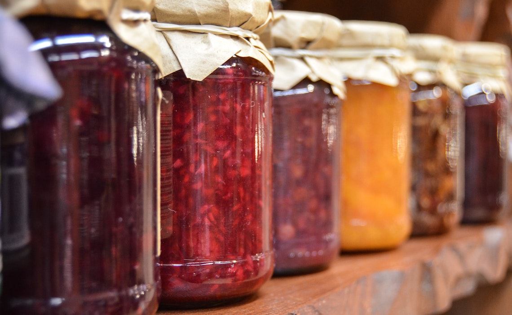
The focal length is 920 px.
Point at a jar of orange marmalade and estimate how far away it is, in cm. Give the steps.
Position in the image: (373, 136)
Edges: (372, 22), (375, 249)
Size in pixels = sqrt((375 - 372)^2 + (249 - 22)^2) = 227 px
Actual size ≈ 14.5 cm
Distance from the camera = focal length * actual size / size in pixels = 920 * 14.5 / 227 = 58.8 cm
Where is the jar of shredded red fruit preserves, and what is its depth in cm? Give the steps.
Position in the image: (306, 141)
Edges: (306, 12), (306, 271)
Size in pixels = 271 - 12 = 259 px
Actual size ≈ 14.5 cm
Distance from the camera = focal length * actual size / size in pixels = 920 * 14.5 / 259 = 51.5 cm
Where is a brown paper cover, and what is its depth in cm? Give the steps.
Position in the image: (304, 48)
Edges: (282, 10), (342, 98)
Size in pixels = sqrt((342 - 282)^2 + (98 - 10)^2) = 107 px
Actual size ≈ 6.0 cm
Distance from the camera = focal length * actual size / size in pixels = 920 * 6.0 / 107 = 51.6 cm
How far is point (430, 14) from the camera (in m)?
0.738
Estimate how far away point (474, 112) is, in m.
0.735
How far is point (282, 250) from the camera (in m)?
0.509
